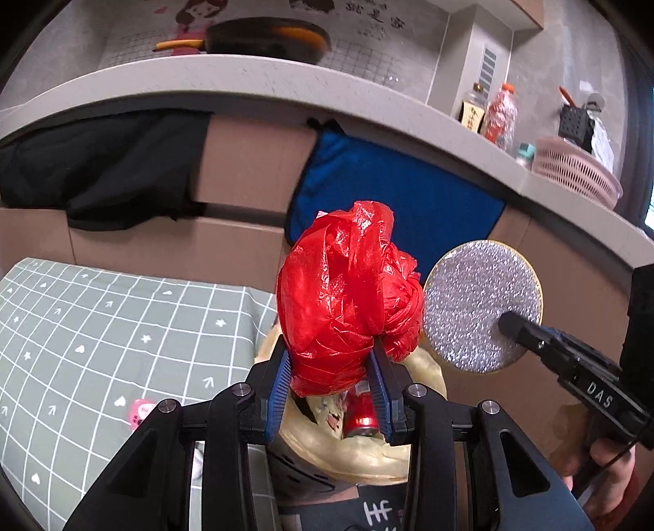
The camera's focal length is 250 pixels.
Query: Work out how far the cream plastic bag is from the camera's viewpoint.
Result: 8.1 inches.
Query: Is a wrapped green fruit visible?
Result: No.
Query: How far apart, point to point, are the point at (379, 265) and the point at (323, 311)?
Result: 1.1 inches.
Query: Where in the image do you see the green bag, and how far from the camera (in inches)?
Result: No green bag in this image.
